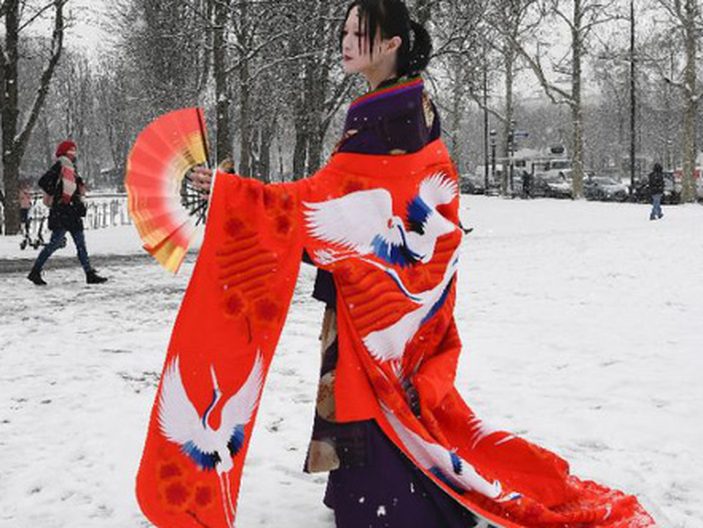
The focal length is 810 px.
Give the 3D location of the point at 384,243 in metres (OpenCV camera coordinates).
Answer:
(0.12, -0.07, 2.82)

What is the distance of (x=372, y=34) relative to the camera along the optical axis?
2.92 m

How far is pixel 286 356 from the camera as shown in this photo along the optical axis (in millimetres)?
6352

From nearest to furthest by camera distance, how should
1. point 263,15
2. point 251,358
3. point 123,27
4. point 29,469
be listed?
1. point 251,358
2. point 29,469
3. point 263,15
4. point 123,27

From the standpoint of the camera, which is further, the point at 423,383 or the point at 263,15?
the point at 263,15

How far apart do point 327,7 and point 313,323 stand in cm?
1320

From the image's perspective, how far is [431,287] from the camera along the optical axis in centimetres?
292

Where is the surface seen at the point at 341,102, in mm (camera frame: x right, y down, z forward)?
(-260, -4364, 21832)

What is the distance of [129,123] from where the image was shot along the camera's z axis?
46.4 meters

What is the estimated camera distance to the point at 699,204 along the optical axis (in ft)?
111

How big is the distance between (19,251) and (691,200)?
91.7 feet

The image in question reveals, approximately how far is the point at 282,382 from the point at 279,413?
78 cm

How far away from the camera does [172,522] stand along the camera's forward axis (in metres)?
2.74

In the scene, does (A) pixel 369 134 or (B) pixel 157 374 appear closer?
(A) pixel 369 134

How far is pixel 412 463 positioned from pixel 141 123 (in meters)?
36.4

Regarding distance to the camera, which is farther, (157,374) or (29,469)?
(157,374)

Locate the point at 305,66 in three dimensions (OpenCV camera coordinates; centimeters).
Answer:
(-115, -492, 2005)

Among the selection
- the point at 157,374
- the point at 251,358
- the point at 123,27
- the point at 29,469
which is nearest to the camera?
the point at 251,358

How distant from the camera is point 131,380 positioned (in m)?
5.62

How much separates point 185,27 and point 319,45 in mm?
4241

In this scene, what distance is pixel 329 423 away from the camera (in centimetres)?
283

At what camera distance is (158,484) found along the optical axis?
2.74m

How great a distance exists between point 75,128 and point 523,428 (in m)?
54.1
